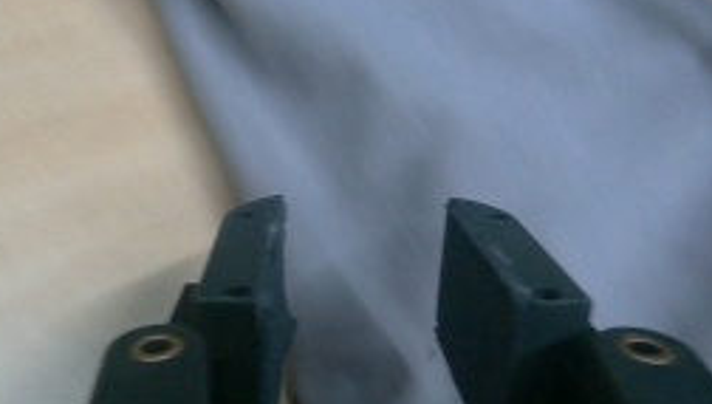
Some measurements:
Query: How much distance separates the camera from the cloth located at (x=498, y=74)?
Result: Close to 17.0 centimeters.
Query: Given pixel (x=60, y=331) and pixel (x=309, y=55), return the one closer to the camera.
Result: Pixel (x=60, y=331) is closer to the camera.
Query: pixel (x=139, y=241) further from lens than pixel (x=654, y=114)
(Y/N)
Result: N
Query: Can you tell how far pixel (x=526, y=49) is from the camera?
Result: That's 18.0 centimeters.
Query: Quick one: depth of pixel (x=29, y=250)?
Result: The depth is 12.1 centimeters.
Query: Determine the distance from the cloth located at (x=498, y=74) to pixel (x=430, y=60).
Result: 2.1 centimeters or so.
